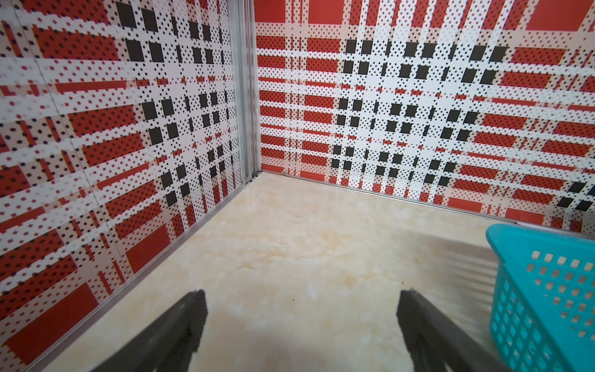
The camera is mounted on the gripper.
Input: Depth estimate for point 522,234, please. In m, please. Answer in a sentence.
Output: Its depth is about 0.210m.
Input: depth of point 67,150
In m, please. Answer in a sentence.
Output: Point 67,150 sits about 0.215m away.
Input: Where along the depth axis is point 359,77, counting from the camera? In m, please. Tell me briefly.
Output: Maybe 0.441m.
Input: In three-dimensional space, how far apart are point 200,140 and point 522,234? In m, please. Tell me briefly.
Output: Best guess: 0.464m.
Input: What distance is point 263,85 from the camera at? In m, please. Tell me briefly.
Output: 0.503m.
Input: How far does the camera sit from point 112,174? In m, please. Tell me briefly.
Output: Close to 0.259m.
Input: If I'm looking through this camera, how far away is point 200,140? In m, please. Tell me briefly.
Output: Roughly 0.388m from the viewpoint.
